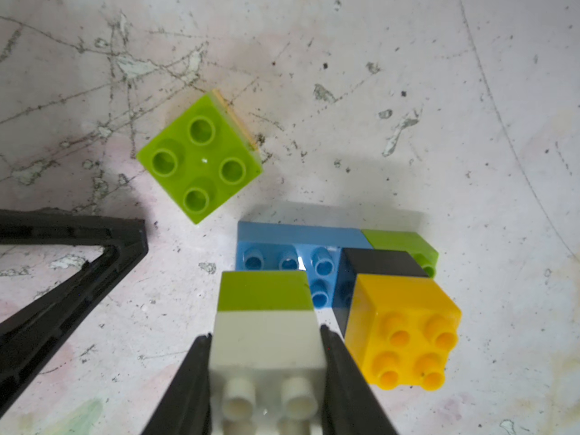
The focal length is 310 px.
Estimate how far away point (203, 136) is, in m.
0.102
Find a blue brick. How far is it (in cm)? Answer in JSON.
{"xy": [274, 246], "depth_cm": 13.6}
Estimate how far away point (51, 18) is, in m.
0.124
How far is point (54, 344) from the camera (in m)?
0.108
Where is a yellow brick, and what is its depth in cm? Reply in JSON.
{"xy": [404, 316], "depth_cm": 10.3}
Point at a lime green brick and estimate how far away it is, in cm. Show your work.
Pixel: (201, 158)
Edges: (174, 121), (234, 194)
Apparent span = √((234 − 174)² + (194 − 121)²) = 94 px
Physical span ≈ 3.1 cm
Depth = focal length × physical span ÷ apparent span = 310 × 3.1 ÷ 94 = 10.2 cm
